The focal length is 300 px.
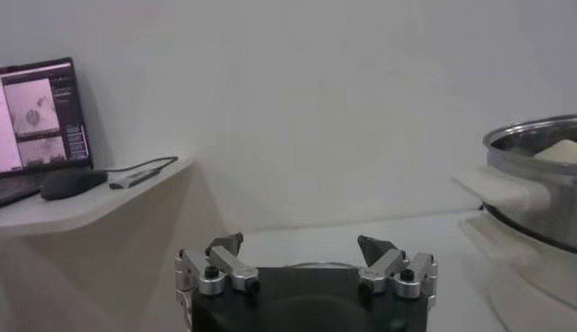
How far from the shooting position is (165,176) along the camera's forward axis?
0.548 meters

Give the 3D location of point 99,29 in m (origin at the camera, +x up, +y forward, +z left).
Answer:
(0.298, 0.636, 0.413)

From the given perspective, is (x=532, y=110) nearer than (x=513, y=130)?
No

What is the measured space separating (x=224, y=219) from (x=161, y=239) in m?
0.179

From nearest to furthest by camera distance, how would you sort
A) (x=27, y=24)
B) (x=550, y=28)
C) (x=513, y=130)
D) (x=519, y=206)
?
(x=519, y=206) < (x=513, y=130) < (x=550, y=28) < (x=27, y=24)

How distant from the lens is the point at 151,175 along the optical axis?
51.0 cm

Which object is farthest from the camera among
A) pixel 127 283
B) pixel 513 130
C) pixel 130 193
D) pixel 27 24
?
pixel 127 283

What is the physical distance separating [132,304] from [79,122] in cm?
50.4

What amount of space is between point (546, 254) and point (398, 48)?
17.59 inches

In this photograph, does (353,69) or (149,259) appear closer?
(353,69)

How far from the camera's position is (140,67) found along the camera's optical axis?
64.6 centimetres

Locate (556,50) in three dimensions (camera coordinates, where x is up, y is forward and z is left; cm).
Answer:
(21.7, 55.0, -49.9)

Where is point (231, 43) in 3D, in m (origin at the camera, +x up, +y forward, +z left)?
(0.256, 0.613, 0.122)

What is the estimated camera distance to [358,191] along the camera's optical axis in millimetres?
654

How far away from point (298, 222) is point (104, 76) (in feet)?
1.804

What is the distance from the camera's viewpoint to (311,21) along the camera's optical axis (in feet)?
1.922

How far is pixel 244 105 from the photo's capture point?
25.19 inches

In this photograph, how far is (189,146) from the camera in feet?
2.221

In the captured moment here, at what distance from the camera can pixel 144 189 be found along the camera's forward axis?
0.484m

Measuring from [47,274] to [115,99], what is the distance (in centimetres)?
55.8

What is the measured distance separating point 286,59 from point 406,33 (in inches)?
9.43

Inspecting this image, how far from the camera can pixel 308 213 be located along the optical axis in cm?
68.0

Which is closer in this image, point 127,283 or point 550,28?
point 550,28
